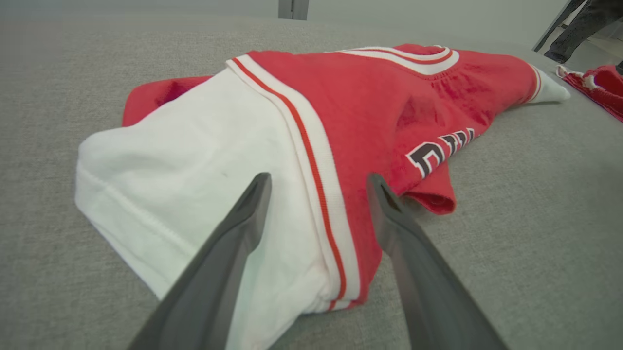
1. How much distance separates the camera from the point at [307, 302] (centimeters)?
9.7 centimetres.
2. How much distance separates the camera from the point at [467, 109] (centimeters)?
19.5 centimetres.
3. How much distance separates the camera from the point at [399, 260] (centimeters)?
7.4 centimetres.
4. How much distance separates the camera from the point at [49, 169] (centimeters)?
12.2 centimetres.
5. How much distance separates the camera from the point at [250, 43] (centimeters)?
24.7 centimetres.
